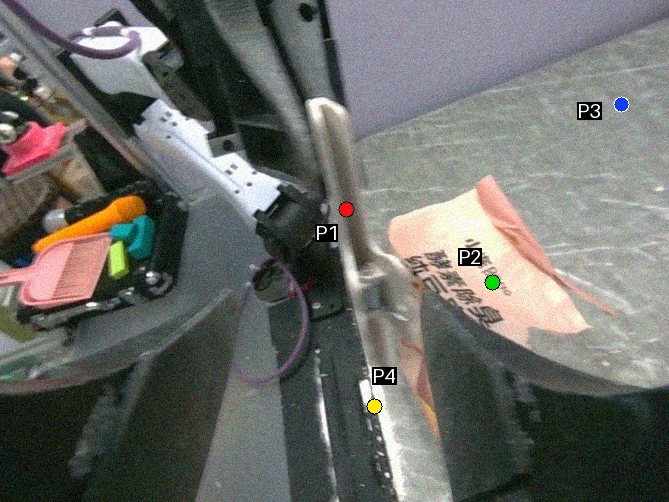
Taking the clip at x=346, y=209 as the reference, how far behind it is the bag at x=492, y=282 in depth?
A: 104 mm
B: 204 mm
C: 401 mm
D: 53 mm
B
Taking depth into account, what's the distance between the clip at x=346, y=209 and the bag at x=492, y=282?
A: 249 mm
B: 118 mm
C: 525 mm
A
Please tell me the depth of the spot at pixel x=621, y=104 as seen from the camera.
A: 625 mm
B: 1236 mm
A
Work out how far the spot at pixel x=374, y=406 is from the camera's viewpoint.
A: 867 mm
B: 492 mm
B
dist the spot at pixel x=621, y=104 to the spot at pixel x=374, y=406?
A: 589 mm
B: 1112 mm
A
